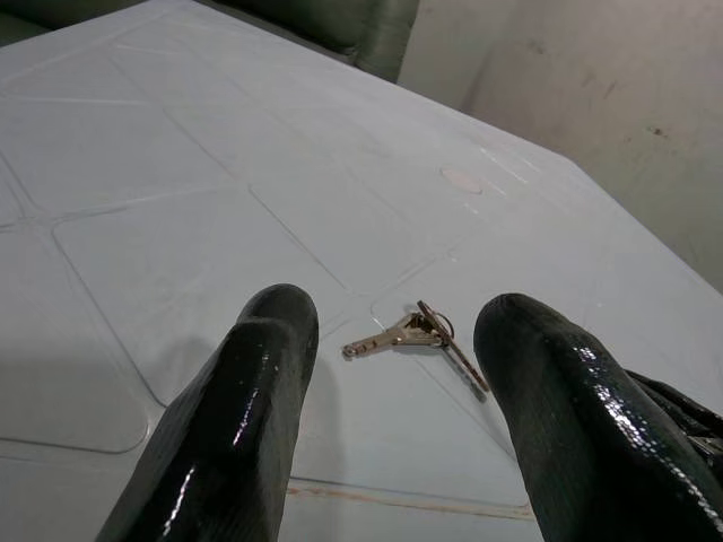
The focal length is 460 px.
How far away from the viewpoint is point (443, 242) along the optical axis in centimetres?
34.6

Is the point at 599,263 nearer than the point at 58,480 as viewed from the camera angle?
No

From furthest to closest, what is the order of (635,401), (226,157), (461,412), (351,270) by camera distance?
1. (226,157)
2. (351,270)
3. (461,412)
4. (635,401)

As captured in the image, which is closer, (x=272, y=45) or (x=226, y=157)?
(x=226, y=157)

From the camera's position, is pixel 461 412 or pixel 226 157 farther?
pixel 226 157

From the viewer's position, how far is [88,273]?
0.182 metres

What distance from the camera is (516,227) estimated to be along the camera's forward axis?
445 millimetres

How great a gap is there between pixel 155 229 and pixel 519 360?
0.632 feet

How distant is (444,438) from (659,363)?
8.86 inches

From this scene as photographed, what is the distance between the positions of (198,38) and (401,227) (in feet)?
1.267

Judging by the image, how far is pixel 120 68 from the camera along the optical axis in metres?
0.368

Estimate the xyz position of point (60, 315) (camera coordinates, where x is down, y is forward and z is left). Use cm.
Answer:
(1.7, 16.2, 11.1)

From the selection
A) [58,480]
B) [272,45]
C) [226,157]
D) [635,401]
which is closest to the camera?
[635,401]

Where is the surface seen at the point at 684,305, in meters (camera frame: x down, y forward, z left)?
(0.038, 0.457, -0.312)

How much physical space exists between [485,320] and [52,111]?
294 mm

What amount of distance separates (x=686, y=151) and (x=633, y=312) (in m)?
0.727

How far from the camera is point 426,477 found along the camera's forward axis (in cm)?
17.1

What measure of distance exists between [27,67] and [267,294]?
325 mm

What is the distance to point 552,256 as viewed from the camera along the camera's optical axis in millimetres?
421

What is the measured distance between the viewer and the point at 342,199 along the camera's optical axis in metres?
0.335

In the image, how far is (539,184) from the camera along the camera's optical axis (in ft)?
2.088

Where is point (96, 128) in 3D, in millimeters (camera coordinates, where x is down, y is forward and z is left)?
(-85, 277, 167)

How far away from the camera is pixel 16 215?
19.2 centimetres
